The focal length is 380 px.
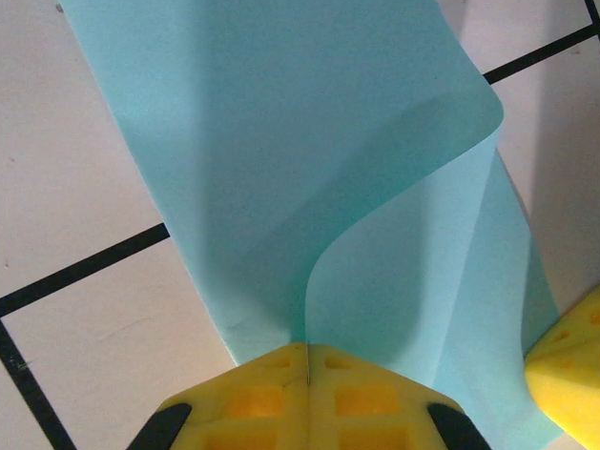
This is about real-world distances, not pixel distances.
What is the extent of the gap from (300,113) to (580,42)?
0.104 metres

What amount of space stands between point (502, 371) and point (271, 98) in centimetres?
10.8

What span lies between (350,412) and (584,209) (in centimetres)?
11.0

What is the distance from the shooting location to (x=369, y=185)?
0.349ft

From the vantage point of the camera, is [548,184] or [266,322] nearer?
[266,322]

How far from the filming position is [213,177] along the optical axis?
96mm

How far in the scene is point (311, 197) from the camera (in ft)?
0.334

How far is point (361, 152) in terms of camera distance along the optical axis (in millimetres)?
106

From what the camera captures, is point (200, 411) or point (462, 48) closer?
point (200, 411)

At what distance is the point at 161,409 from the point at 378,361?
0.062 m

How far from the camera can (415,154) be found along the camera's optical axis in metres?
0.111

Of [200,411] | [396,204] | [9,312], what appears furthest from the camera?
[396,204]

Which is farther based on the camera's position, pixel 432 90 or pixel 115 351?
pixel 432 90

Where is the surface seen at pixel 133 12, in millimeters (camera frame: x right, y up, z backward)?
(-41, 52, -91)

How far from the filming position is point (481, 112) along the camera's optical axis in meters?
0.117

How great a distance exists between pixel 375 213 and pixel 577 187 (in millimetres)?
76

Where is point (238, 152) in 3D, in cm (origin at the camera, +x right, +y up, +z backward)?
(-1.6, 1.9, -9.7)

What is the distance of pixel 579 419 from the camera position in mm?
102

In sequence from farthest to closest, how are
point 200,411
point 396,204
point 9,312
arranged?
point 396,204 → point 9,312 → point 200,411

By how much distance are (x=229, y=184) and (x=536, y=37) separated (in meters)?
0.112

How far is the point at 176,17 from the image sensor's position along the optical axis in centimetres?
9.4

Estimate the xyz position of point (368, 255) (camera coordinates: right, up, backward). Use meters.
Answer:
(0.019, -0.008, -0.105)

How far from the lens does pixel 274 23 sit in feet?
0.329
